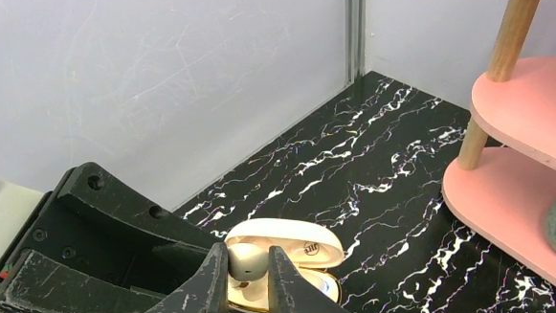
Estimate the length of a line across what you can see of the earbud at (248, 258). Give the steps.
True size ≈ 1.6 cm
Opposite edges: (247, 243), (250, 282)
Size in pixels = √((250 - 247)² + (282 - 243)²) = 39 px
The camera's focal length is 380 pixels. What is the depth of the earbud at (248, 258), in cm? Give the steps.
Distance from the camera = focal length × true size / size in pixels = 380 × 1.6 / 39 = 15.6 cm
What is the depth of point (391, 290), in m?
0.54
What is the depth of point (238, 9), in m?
0.62
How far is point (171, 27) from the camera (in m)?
0.57
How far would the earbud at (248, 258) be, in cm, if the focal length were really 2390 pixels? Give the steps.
Distance from the camera = focal length × true size / size in pixels = 2390 × 1.6 / 39 = 98.1 cm
